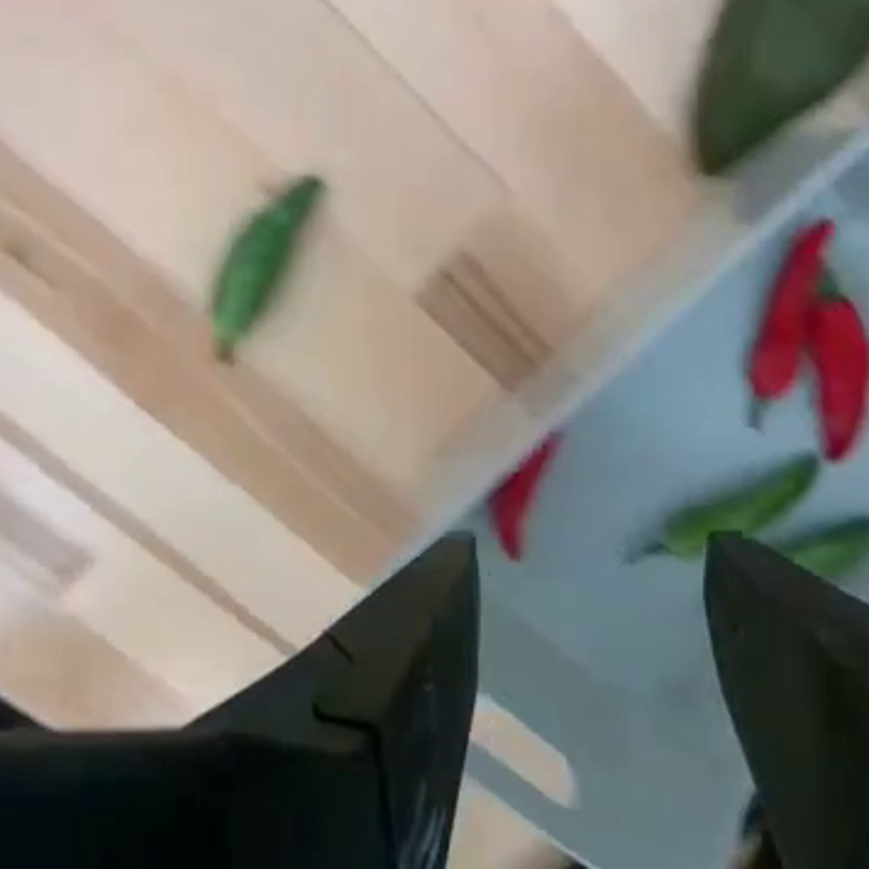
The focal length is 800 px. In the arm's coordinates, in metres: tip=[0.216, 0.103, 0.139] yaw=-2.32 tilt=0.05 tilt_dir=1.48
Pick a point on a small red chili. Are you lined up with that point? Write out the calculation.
Small red chili: pixel (840, 342)
Where the gripper would land: (579, 404)
Offset right in the image ≈ 0.079 m
Offset up in the image ≈ -0.004 m
Image right, in the arm's axes = (cos(yaw), sin(yaw)) = (cos(-2.32), sin(-2.32)) = (-0.681, -0.732)
Image up, in the arm's axes = (-sin(yaw), cos(yaw)) = (0.732, -0.681)
Move = offset right × image right + offset up × image up = 0.079 × (-0.681, -0.732) + (-0.004) × (0.732, -0.681) = (-0.057, -0.055) m
Target = tip + move = (0.216, 0.103) + (-0.057, -0.055) = (0.159, 0.048) m
Length of the move = √((-0.057)² + (-0.055)²) = 0.079 m
Lined up (within 0.02 m)? 0.079 ≥ 0.02, so no
